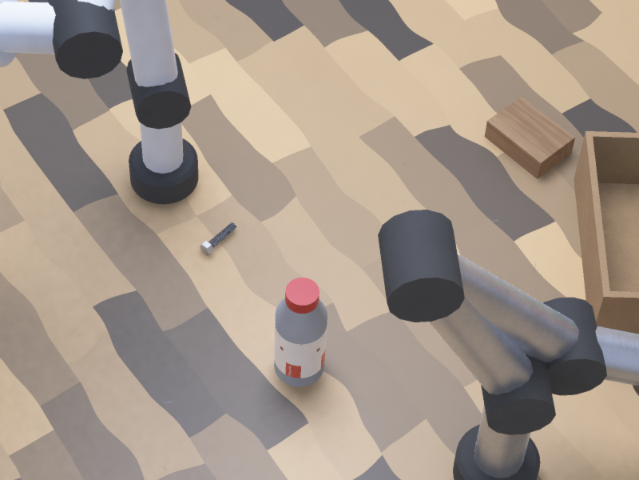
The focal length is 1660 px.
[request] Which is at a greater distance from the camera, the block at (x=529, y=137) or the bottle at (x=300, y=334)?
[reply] The block.
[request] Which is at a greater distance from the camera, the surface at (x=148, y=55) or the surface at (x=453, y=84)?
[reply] The surface at (x=453, y=84).
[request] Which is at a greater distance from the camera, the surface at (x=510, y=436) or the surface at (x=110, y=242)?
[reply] The surface at (x=110, y=242).
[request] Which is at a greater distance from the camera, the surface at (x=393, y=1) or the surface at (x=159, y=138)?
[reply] The surface at (x=393, y=1).
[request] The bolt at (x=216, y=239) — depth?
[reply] ~163 cm.
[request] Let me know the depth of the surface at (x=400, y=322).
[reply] ~159 cm.
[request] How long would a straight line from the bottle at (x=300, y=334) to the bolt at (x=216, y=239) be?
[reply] ~20 cm.
